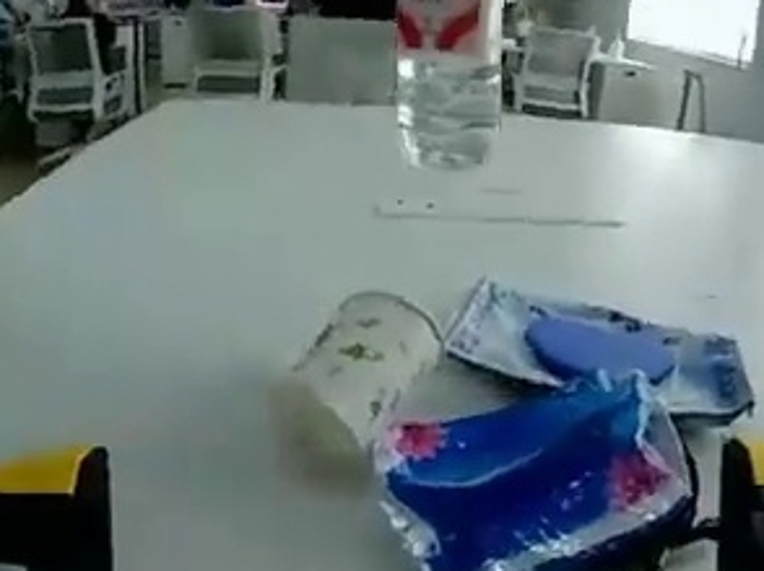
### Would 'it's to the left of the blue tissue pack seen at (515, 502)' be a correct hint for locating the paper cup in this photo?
yes

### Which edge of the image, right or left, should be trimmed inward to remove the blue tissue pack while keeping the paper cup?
right

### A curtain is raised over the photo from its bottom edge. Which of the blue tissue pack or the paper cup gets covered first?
the blue tissue pack

